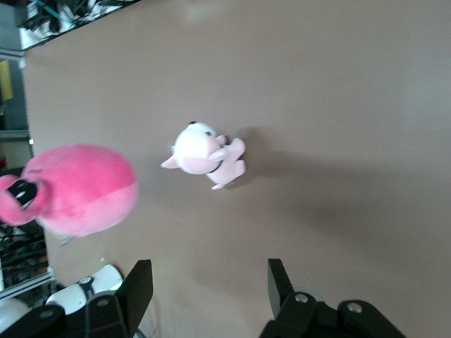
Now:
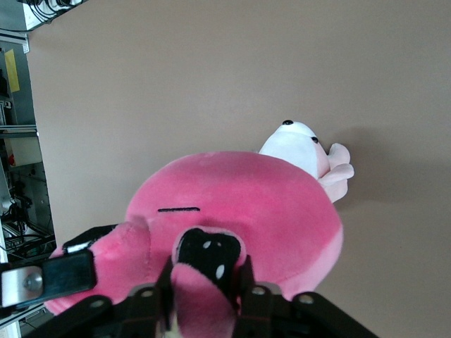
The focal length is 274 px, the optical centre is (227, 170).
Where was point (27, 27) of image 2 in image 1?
[23, 47]
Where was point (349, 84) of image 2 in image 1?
[243, 98]
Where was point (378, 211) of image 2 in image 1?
[264, 183]
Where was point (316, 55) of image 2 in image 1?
[224, 79]
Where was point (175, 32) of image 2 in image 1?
[137, 58]
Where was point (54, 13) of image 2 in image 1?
[46, 37]
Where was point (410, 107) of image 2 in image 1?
[275, 113]
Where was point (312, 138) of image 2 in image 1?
[206, 132]
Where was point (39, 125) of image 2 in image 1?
[32, 130]
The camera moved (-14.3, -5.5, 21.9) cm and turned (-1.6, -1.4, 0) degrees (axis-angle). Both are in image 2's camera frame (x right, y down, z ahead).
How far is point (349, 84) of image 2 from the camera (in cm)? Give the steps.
Same point in image 1: (243, 98)
Lens distortion: small
Without the rotation = (243, 98) rotated by (1.6, 1.4, 0) degrees = (250, 90)
Disparity in x = 250 - 349 = -99 px
Pixels from centre = 250 - 227 = 23 px
Depth = (focal length * move right - pixels from centre * move ahead) / disparity = (274 * (-14.3) - 23 * 21.9) / (-99) = (-3918.2 - 503.7) / (-99) = -4421.9 / (-99) = 44.7 cm
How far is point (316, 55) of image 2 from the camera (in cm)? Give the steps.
Same point in image 1: (224, 79)
Lens distortion: small
Without the rotation = (224, 79) rotated by (1.6, 1.4, 0) degrees = (231, 70)
Disparity in x = 231 - 316 = -85 px
Pixels from centre = 231 - 227 = 4 px
Depth = (focal length * move right - pixels from centre * move ahead) / disparity = (274 * (-14.3) - 4 * 21.9) / (-85) = (-3918.2 - 87.6) / (-85) = -4005.8 / (-85) = 47.1 cm
